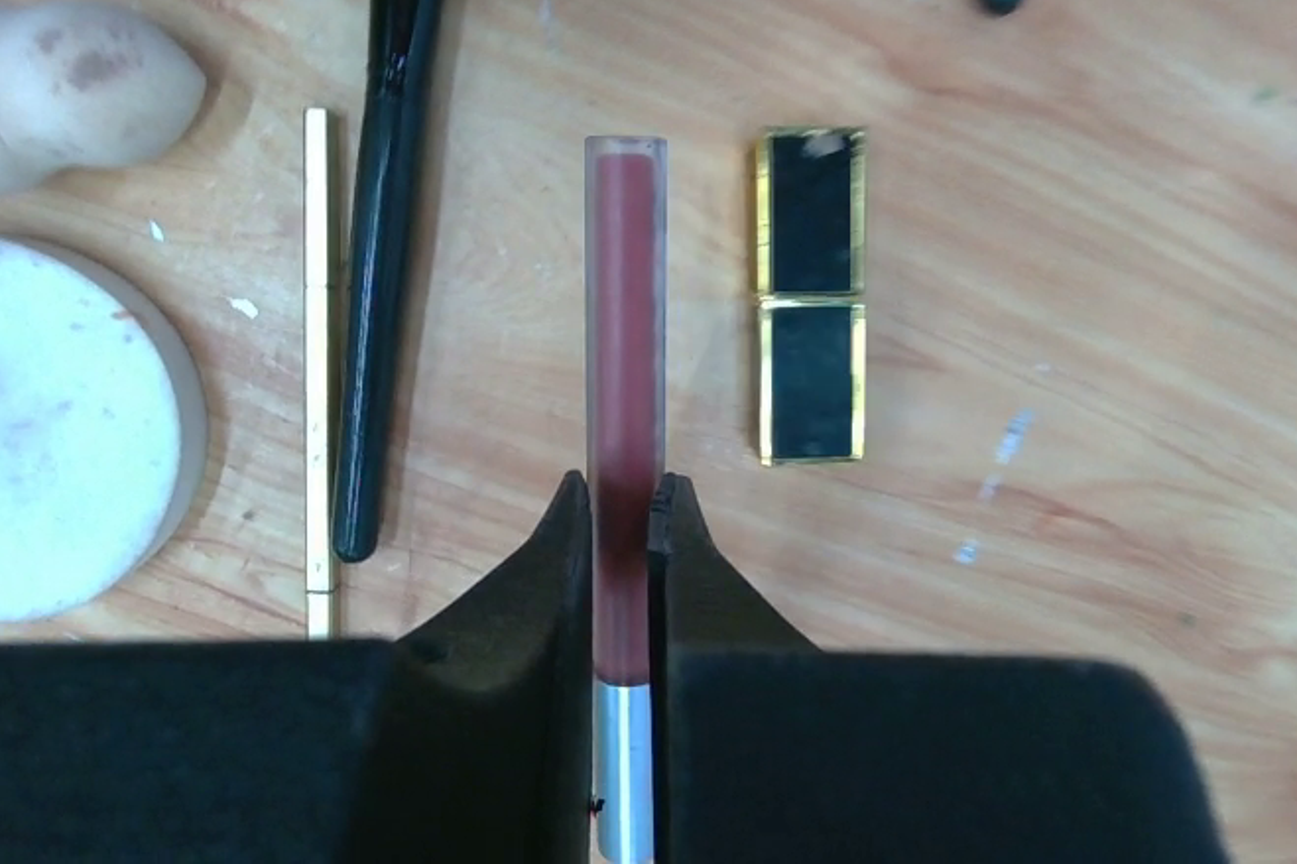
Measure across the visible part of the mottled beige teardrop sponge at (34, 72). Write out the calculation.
Physical size ~ 3.6 cm
Edge pixels: (28, 187), (39, 4)
Size in pixels = sqrt((39 - 28)**2 + (187 - 4)**2) = 183 px
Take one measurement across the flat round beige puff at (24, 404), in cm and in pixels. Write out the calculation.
Physical size ~ 8.6 cm
Edge pixels: (24, 241), (24, 620)
Size in pixels = 620 - 241 = 379 px
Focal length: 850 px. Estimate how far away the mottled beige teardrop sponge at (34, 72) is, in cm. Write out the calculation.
Depth = focal length * physical size / size in pixels = 850 * 3.6 / 183 = 16.7 cm
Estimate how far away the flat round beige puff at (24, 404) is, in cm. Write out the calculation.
Depth = focal length * physical size / size in pixels = 850 * 8.6 / 379 = 19.3 cm
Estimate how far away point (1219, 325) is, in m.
0.214
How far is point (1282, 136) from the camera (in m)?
0.209
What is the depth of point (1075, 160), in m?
0.207
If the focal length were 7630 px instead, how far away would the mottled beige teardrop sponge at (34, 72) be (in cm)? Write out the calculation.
Depth = focal length * physical size / size in pixels = 7630 * 3.6 / 183 = 150.1 cm
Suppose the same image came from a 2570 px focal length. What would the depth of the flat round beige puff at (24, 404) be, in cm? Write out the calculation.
Depth = focal length * physical size / size in pixels = 2570 * 8.6 / 379 = 58.3 cm
